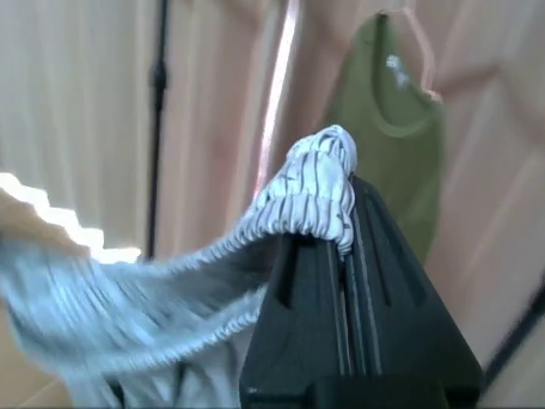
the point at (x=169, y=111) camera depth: 88 centimeters
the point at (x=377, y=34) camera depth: 58 centimeters
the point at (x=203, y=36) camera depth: 72 centimeters
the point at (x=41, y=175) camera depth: 118 centimeters
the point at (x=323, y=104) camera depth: 70 centimeters
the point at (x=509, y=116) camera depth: 58 centimeters
